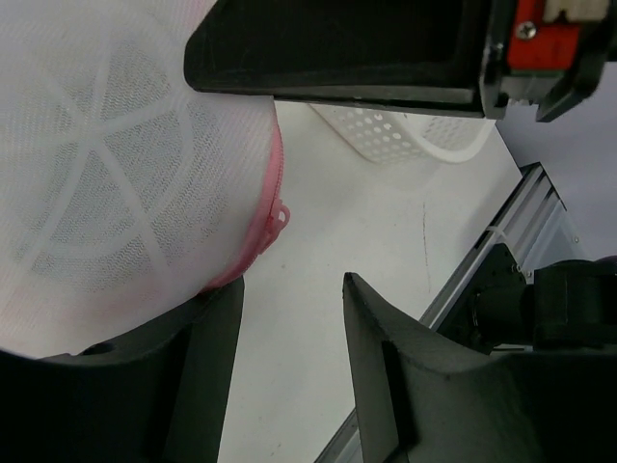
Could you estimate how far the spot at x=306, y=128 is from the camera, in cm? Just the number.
35
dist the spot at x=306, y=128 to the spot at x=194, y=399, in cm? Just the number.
30
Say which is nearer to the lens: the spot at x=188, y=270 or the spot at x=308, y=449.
spot at x=188, y=270
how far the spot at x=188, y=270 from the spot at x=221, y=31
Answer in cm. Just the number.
7
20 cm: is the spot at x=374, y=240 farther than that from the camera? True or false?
True
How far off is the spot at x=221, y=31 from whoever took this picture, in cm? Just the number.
10
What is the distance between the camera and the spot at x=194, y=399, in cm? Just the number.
9
